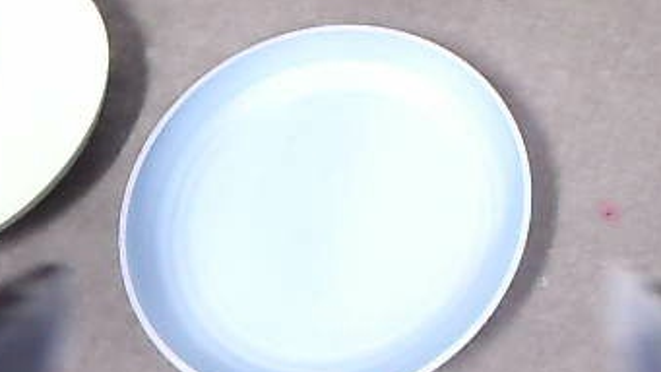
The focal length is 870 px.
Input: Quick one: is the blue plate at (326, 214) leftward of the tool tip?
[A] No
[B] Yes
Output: [B] Yes
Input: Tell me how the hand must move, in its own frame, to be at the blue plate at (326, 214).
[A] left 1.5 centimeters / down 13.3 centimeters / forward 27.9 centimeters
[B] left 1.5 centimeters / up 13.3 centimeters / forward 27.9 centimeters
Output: [A] left 1.5 centimeters / down 13.3 centimeters / forward 27.9 centimeters
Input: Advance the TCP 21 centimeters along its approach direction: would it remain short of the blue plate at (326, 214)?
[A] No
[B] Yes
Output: [B] Yes
